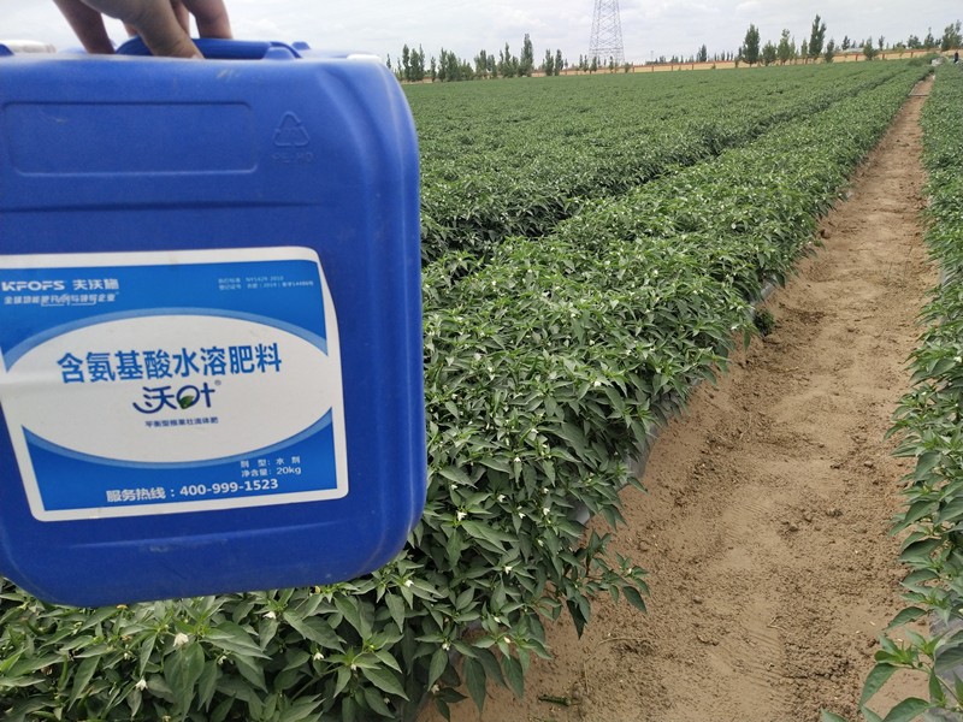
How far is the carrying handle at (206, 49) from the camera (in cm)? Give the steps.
Edge pixels: (117, 46), (301, 54)
Real size ≈ 12.4 cm
Size in the image = sqrt((301 - 117)^2 + (54 - 46)^2) = 184 px
Focal length ≈ 830 px
Depth = focal length * real size / size in the image = 830 * 12.4 / 184 = 55.9 cm
